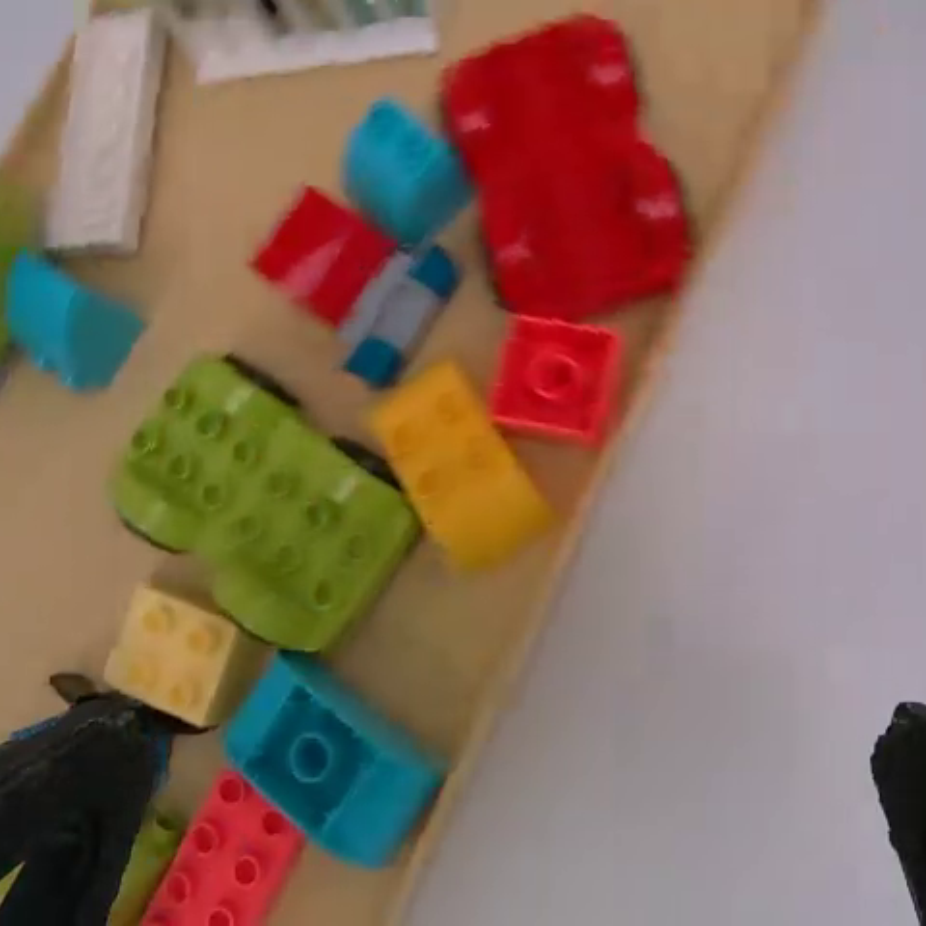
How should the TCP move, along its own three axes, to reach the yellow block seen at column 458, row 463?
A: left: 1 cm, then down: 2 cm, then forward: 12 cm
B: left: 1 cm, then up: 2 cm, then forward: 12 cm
A: left: 1 cm, then down: 2 cm, then forward: 12 cm
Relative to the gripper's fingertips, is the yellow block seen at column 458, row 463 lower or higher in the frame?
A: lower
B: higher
B: higher
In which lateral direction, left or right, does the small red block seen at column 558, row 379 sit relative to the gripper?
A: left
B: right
B: right
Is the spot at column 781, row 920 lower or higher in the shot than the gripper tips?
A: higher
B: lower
B: lower
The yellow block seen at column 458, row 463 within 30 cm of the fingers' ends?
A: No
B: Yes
B: Yes
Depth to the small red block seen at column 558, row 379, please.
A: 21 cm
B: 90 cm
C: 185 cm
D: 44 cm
A: 21 cm
